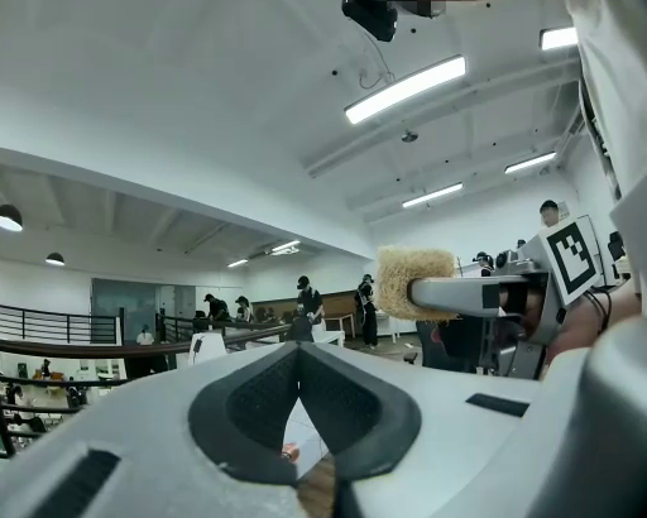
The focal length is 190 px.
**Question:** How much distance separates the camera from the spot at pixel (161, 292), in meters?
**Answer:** 4.968m.

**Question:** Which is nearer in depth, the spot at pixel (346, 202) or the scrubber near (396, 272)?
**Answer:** The scrubber near (396, 272).

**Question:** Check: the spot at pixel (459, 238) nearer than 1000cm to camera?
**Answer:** Yes.

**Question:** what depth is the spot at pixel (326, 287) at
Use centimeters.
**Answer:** 589.1cm.

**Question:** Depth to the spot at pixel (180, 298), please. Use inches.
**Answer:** 210.9in.

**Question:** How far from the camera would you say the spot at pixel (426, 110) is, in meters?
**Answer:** 2.153m.

